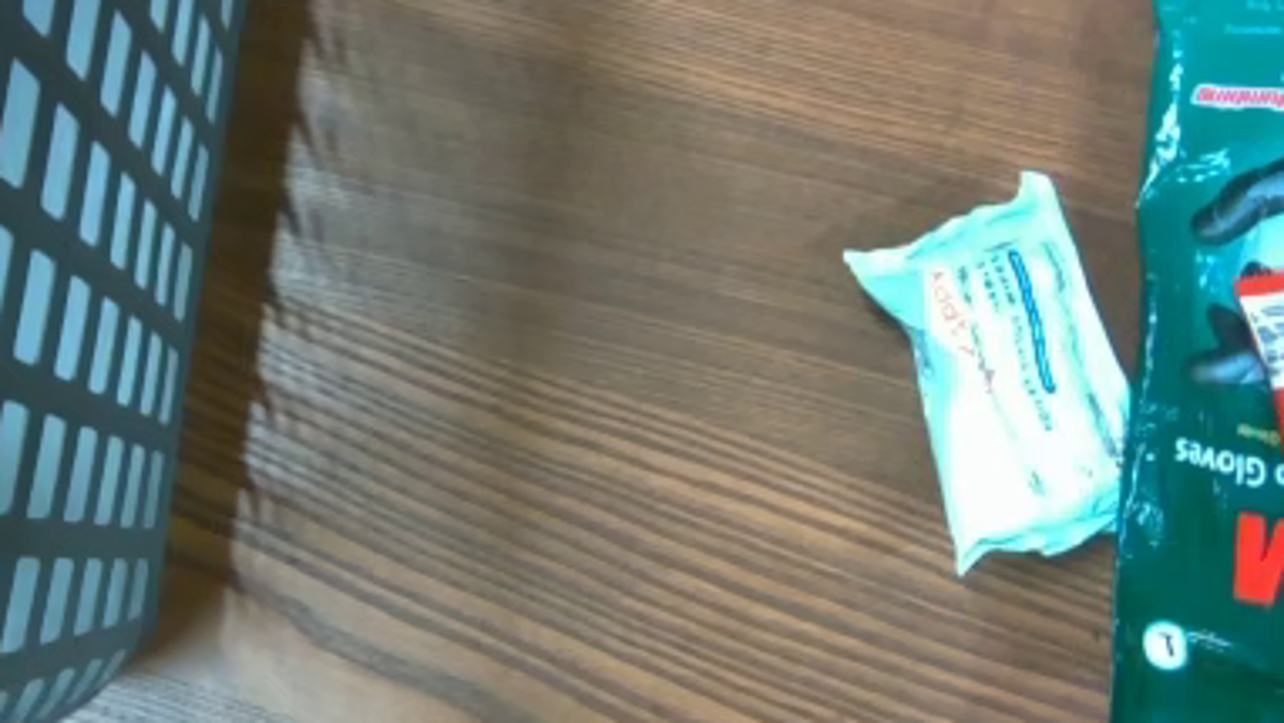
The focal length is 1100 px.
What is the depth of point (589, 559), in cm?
40.1
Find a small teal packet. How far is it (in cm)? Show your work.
Position in the image: (986, 294)
Edge pixels: (950, 222), (1068, 547)
Span in pixels = √((1068 − 950)² + (547 − 222)²) = 346 px
True span ≈ 11.5 cm
Depth = focal length × true span ÷ span in pixels = 1100 × 11.5 ÷ 346 = 36.6 cm
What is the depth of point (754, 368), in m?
0.405
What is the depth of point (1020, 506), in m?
0.354
